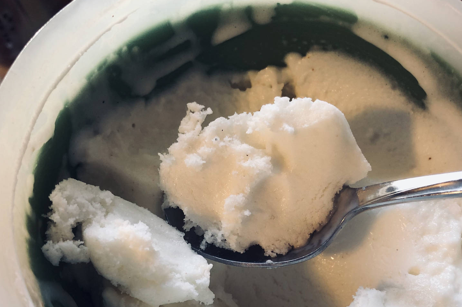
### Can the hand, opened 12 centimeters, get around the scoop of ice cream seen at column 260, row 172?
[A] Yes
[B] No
A

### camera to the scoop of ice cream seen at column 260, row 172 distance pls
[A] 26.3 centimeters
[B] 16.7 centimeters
B

